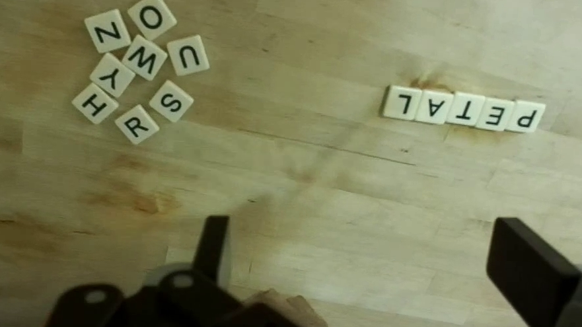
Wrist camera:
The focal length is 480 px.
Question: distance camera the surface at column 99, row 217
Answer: 30.7 centimeters.

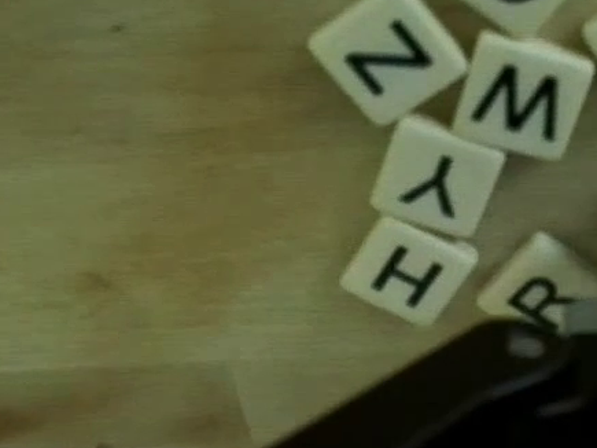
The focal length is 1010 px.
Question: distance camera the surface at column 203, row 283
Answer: 19.5 centimeters.

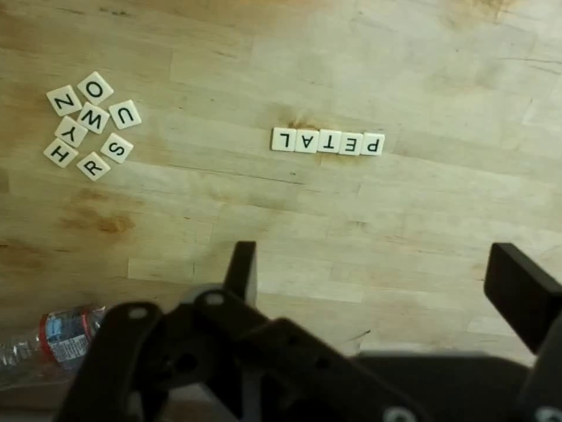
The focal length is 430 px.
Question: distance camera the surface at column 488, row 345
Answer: 49.6 centimeters.

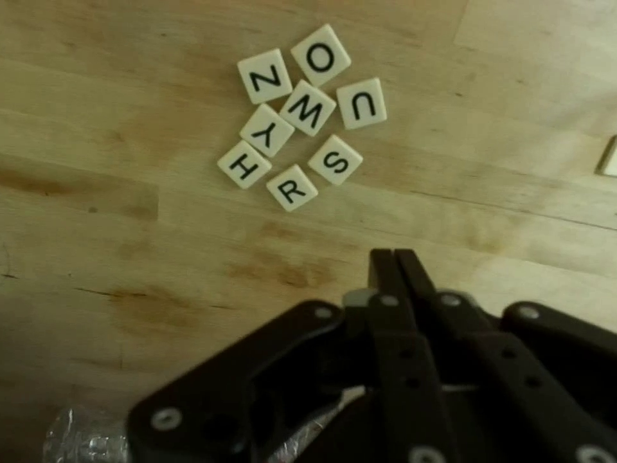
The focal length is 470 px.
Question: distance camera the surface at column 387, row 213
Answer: 23.6 centimeters.

